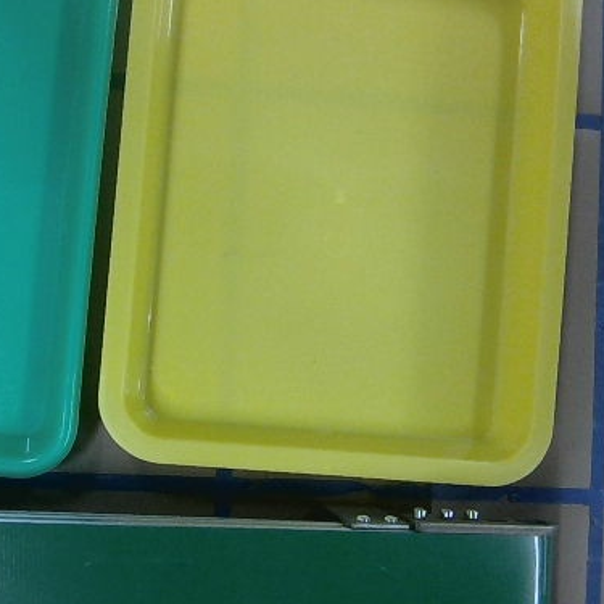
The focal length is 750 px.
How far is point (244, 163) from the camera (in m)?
0.448
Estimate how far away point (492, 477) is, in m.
0.433
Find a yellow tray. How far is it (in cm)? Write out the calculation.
Pixel: (339, 248)
Edge pixels: (118, 200), (565, 232)
Span in the image = √((565 - 118)² + (232 - 200)²) = 448 px
Physical span ≈ 26.0 cm
Depth = focal length × physical span / span in the image = 750 × 26.0 / 448 = 43.5 cm
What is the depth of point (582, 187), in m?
0.472
